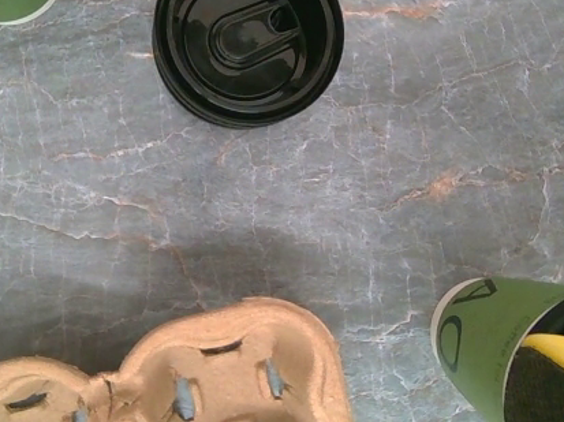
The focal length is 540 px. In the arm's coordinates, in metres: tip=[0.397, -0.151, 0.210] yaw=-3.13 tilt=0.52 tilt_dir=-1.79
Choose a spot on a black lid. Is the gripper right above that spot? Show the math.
Black lid: at (247, 12)
Going straight down, the gripper lands at: (204, 246)
Offset right in the image: about 0.022 m
Offset up in the image: about 0.118 m
Image right, in the arm's axes = (cos(yaw), sin(yaw)) = (cos(-3.13), sin(-3.13)) = (-1.000, -0.012)
Image up, in the arm's axes = (-sin(yaw), cos(yaw)) = (0.012, -1.000)
Move = offset right * image right + offset up * image up = 0.022 * (-1.000, -0.012) + 0.118 * (0.012, -1.000) = (-0.021, -0.118) m
New position = tip + move = (0.397, -0.151) + (-0.021, -0.118) = (0.376, -0.269) m
Distance to move = sqrt((-0.021)^2 + (-0.118)^2) = 0.120 m
Lined up (within 0.02 m)? 0.120 >= 0.02, so no
